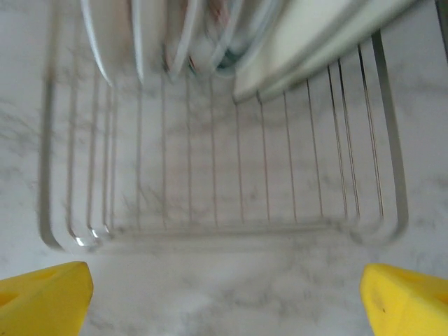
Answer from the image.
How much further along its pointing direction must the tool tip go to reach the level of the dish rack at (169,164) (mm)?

253mm.

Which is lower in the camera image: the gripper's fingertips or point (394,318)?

Point (394,318).

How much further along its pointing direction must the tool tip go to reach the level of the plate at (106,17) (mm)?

188mm.

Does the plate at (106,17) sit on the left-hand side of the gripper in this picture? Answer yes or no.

Yes.

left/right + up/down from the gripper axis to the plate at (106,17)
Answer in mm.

Left 100mm / up 93mm.

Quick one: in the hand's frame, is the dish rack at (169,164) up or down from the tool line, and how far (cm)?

Down 6.9cm.

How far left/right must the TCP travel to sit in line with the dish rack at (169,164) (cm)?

Left 7.3cm.

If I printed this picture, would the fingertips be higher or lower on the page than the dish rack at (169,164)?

Lower.

